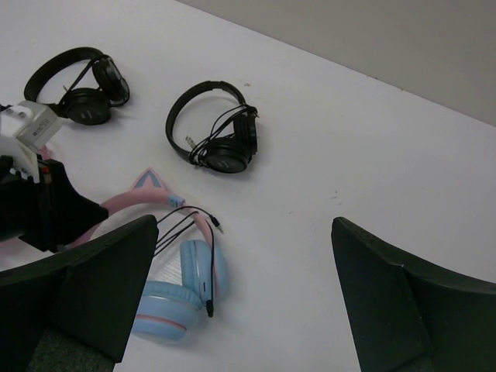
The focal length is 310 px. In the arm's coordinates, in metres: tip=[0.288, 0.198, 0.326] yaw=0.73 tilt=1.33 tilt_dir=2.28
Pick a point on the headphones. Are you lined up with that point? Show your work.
Headphones: pixel (87, 106)
Where the gripper would land if lowered vertically: (237, 294)
Offset right in the picture: about -0.243 m
Offset up in the picture: about 0.268 m
Picture right, in the arm's axes = (cos(yaw), sin(yaw)) = (cos(0.73), sin(0.73)) = (0.745, 0.667)
Picture up, in the arm's axes = (-sin(yaw), cos(yaw)) = (-0.667, 0.745)
Move = offset right * picture right + offset up * picture up = -0.243 * (0.745, 0.667) + 0.268 * (-0.667, 0.745) = (-0.360, 0.038) m
Goal = tip + move = (0.288, 0.198) + (-0.360, 0.038) = (-0.072, 0.236) m
Length of the move = sqrt((-0.360)^2 + 0.038^2) = 0.362 m
Lined up (within 0.02 m)? 0.362 >= 0.02, so no
